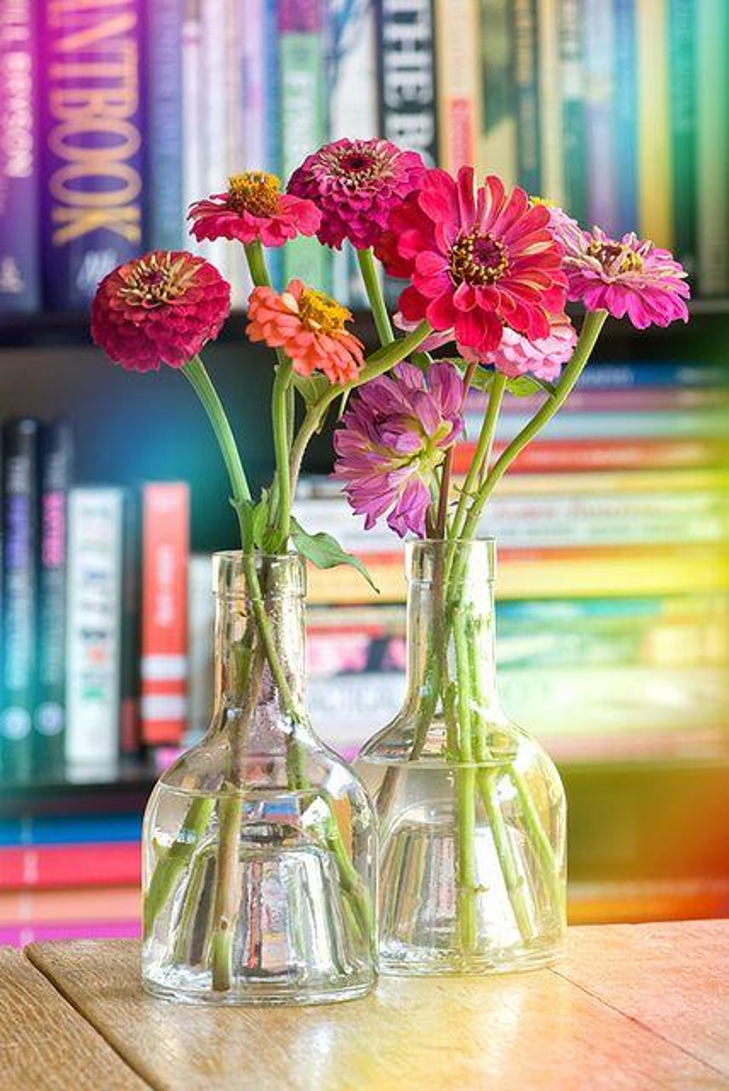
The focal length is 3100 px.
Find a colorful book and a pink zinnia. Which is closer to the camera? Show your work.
Colorful book: at (53, 599), depth ≈ 180.4 cm
Pink zinnia: at (476, 259), depth ≈ 105.4 cm
Comparison: 105.4 < 180.4
Answer: pink zinnia
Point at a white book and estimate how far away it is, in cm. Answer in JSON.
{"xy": [94, 624], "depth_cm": 181.3}
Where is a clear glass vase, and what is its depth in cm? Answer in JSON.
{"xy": [258, 825], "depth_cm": 104.7}
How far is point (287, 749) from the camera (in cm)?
105.6
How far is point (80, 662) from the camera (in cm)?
181.2
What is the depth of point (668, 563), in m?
1.892
